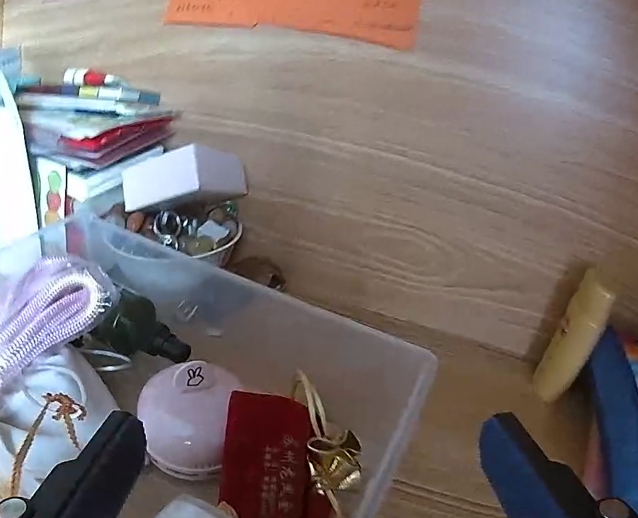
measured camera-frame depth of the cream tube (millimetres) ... 262
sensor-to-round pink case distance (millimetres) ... 190
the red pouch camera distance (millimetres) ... 181
